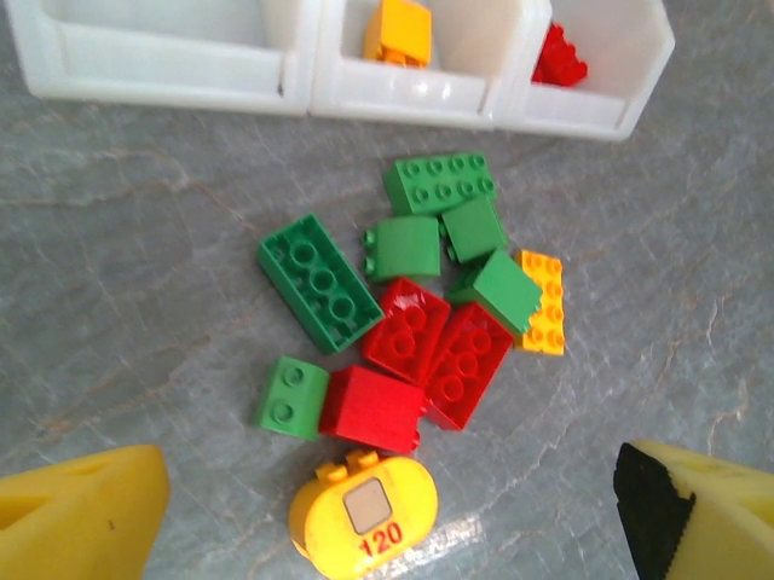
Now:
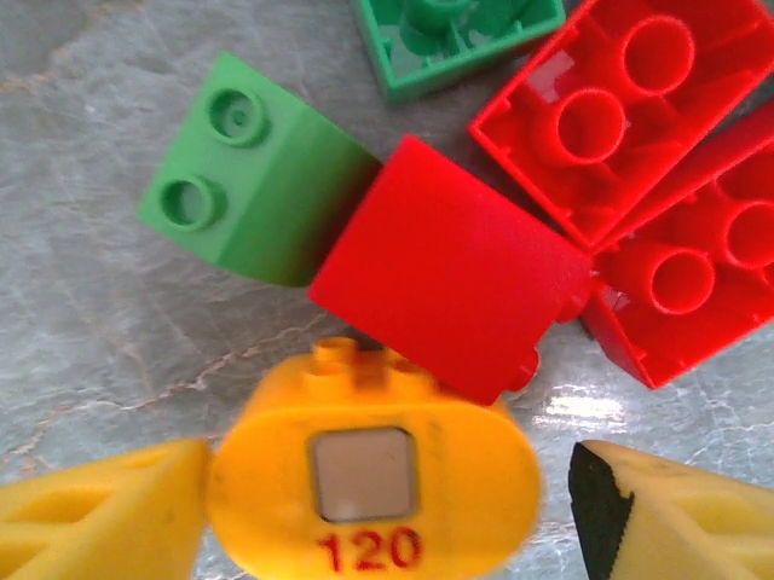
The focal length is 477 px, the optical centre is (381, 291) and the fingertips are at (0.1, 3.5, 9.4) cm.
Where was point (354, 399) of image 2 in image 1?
[357, 473]
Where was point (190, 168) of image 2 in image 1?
[279, 400]
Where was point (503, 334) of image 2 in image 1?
[404, 425]
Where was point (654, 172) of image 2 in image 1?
[428, 353]
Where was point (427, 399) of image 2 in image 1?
[383, 462]
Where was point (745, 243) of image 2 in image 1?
[465, 367]
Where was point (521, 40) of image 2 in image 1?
[374, 325]
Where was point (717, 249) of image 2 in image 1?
[458, 372]
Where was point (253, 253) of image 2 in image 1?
[306, 426]
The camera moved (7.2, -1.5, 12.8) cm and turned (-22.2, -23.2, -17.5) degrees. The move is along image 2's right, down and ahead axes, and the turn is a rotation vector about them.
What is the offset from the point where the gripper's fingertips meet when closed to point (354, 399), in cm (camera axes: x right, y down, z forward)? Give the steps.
In image 1: (357, 473)
Lens distortion: small
Corrected for the turn = (357, 473) rotated by (22.2, 23.2, 17.5) degrees = (526, 299)
Disparity in x = 526 - 354 = 172 px
Pixels from centre = 526 - 381 = 145 px
Depth = (focal length * move right - pixels from centre * move ahead) / disparity = (477 * 7.2 - 145 * 12.8) / 172 = (3434.4 - 1856) / 172 = 1578.4 / 172 = 9.2 cm
Right of the camera = (x - centre x) * depth / focal length = (354 - 381) * 9.2 / 477 = -0.5 cm
Down from the camera = (y - centre y) * depth / focal length = (399 - 291) * 9.2 / 477 = 2.1 cm
From the fingertips = (right, down, depth) - fingertips = (-0.5, 2.1, 9.2) - (0.1, 3.5, 9.4) = (-0.6, -1.4, -0.2) cm
Would the fingertips close on that exact spot? maybe
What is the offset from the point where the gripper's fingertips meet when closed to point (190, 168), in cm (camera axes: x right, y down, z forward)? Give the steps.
In image 1: (279, 400)
Lens distortion: small
Corrected for the turn = (279, 400) rotated by (22.2, 23.2, 17.5) degrees = (475, 207)
Disparity in x = 475 - 190 = 285 px
Pixels from centre = 475 - 381 = 94 px
Depth = (focal length * move right - pixels from centre * move ahead) / disparity = (477 * 7.2 - 94 * 12.8) / 285 = (3434.4 - 1203.2) / 285 = 2231.2 / 285 = 7.8 cm
Right of the camera = (x - centre x) * depth / focal length = (190 - 381) * 7.8 / 477 = -3.1 cm
Down from the camera = (y - centre y) * depth / focal length = (168 - 291) * 7.8 / 477 = -2.0 cm
From the fingertips = (right, down, depth) - fingertips = (-3.1, -2.0, 7.8) - (0.1, 3.5, 9.4) = (-3.2, -5.5, -1.6) cm
Would the fingertips close on that exact spot? no
